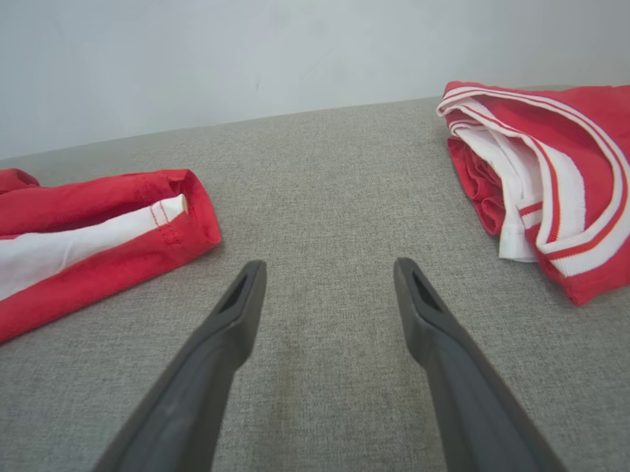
**Question:** Find the depth of the point at (417, 212). [inches] Roughly is fine. Format: JSON
**Answer:** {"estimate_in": 7}

**Question:** Would you say the point at (267, 444) is behind the point at (268, 273), depth-wise, from the camera's view? Format: JSON
**Answer:** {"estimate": false}

**Question:** depth of the point at (312, 313)
[inches] Roughly is fine. Format: JSON
**Answer:** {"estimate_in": 6}

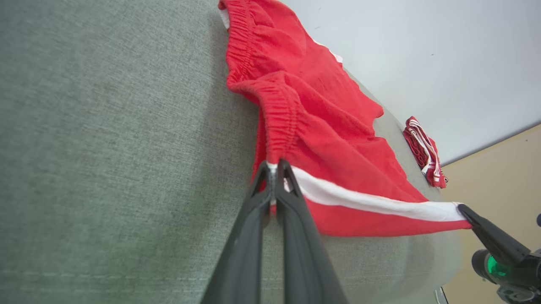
**Question:** Find the depth of the point at (189, 35). [inches] Roughly is fine. Format: JSON
**Answer:** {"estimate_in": 6}

**Question:** Would you say the point at (203, 163) is behind the point at (367, 242), depth-wise, from the camera's view? Format: JSON
**Answer:** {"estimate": false}

**Question:** depth of the point at (341, 240)
[inches] Roughly is fine. Format: JSON
**Answer:** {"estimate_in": 8}

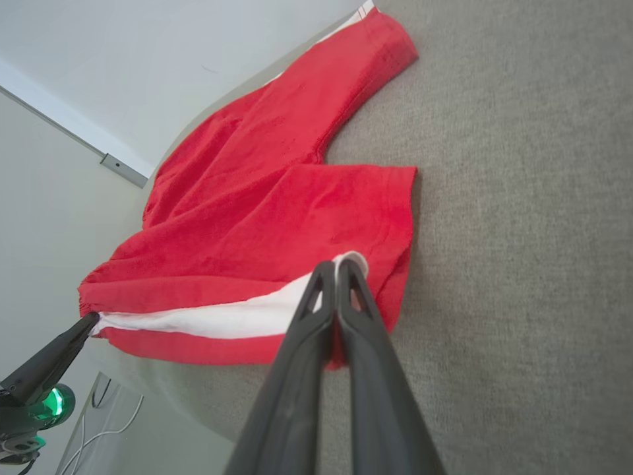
**Question:** Find the depth of the point at (40, 157). [inches] Roughly is fine. Format: JSON
**Answer:** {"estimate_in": 38}

**Question:** Would you say the point at (542, 154) is behind the point at (417, 158), depth-wise, from the camera's view? Format: JSON
**Answer:** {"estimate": false}

**Question:** depth of the point at (572, 266)
[inches] Roughly is fine. Format: JSON
**Answer:** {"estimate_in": 4}

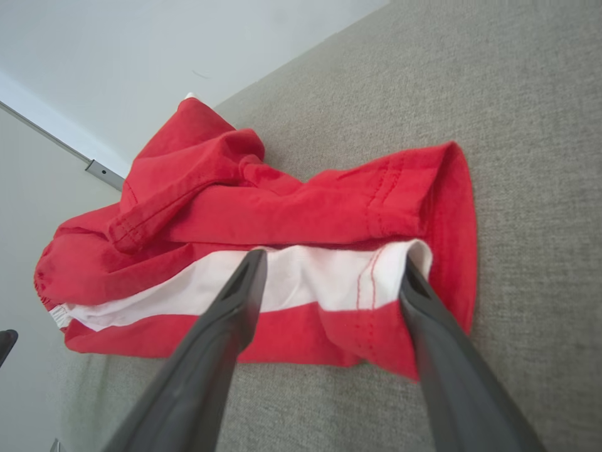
**Question:** Find the depth of the point at (350, 108). [inches] Roughly is fine. Format: JSON
**Answer:** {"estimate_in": 8}

**Question:** Would you say the point at (554, 410) is behind the point at (365, 27), depth-wise, from the camera's view? Format: JSON
**Answer:** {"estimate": false}

**Question:** depth of the point at (320, 363)
[inches] Roughly is fine. Format: JSON
**Answer:** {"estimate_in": 5}

